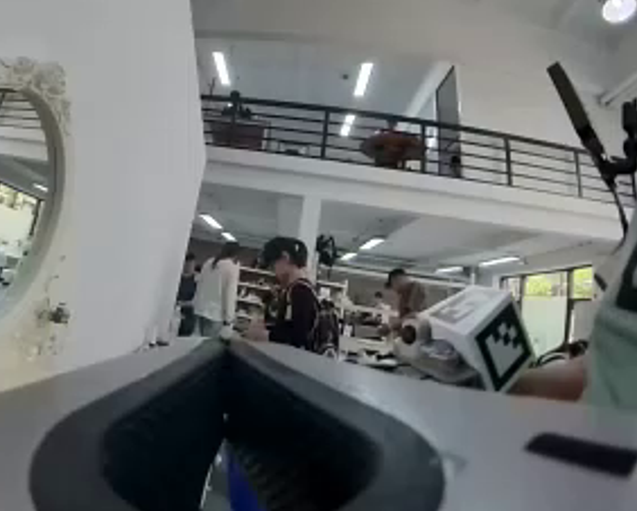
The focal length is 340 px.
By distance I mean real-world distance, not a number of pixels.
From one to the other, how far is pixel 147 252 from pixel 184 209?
584 millimetres

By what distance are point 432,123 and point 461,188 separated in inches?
48.21

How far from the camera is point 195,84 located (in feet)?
5.90

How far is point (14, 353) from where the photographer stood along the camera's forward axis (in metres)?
0.67

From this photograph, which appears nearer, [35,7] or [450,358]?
[450,358]

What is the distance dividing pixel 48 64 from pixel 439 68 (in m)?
6.71

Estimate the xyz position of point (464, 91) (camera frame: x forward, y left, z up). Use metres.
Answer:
(5.489, -2.642, 2.663)

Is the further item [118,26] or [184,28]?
[184,28]

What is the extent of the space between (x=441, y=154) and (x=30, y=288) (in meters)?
5.42

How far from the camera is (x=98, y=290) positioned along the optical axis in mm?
1075

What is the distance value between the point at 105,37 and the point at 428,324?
3.713 ft

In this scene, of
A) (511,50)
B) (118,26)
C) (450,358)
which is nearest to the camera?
(450,358)

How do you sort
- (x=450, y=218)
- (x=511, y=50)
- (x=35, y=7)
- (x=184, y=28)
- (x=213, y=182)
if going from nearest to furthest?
(x=35, y=7) → (x=184, y=28) → (x=213, y=182) → (x=450, y=218) → (x=511, y=50)

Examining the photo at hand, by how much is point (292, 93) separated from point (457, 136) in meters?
3.24

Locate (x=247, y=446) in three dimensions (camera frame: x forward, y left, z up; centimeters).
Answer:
(10.7, 2.0, -6.3)

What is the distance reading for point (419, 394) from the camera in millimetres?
89

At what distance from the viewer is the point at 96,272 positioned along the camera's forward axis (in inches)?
40.80

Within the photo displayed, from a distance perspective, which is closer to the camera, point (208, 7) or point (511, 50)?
point (208, 7)

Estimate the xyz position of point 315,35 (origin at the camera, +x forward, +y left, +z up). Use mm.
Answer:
(5044, -111, 3660)

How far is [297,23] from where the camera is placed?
4934mm

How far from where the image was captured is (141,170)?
4.182ft

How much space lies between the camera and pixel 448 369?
0.27 metres

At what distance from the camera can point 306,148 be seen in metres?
4.73
